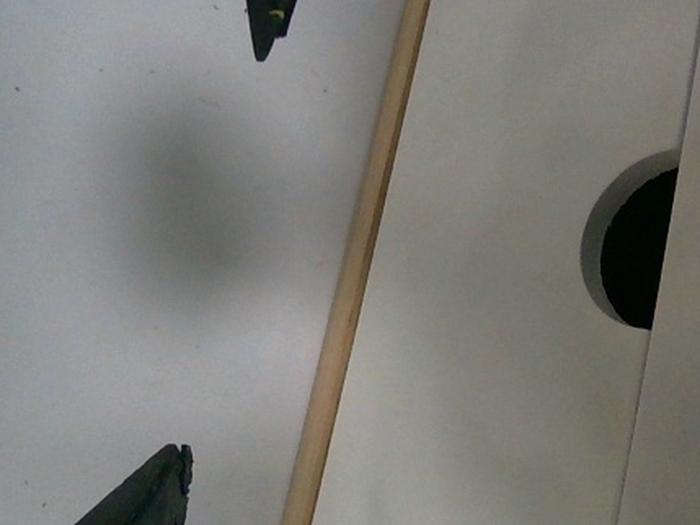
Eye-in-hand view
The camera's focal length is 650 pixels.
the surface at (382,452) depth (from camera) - 203mm.
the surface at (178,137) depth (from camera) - 207mm.
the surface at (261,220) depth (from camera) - 222mm.
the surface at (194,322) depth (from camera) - 207mm.
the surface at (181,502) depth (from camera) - 99mm.
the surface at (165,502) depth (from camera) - 91mm.
